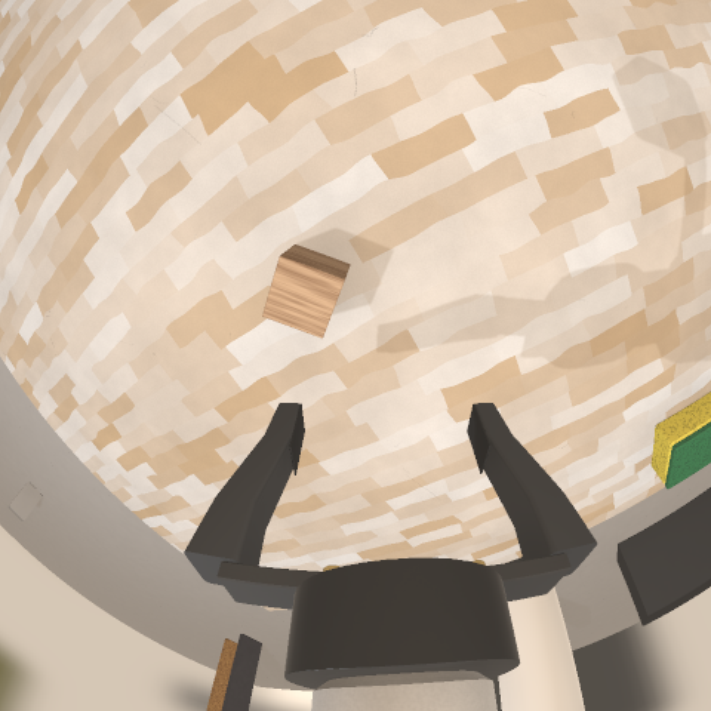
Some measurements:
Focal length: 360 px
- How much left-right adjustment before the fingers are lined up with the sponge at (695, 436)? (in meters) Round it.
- 0.25 meters to the right
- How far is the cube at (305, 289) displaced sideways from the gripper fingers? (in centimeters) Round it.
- 4 centimeters to the left
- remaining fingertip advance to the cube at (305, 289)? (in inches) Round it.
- ~1 inch
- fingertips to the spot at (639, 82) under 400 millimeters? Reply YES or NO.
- YES
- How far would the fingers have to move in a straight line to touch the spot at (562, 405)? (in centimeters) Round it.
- ~14 centimeters
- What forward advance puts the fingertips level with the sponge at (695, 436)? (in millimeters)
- ~13 millimeters
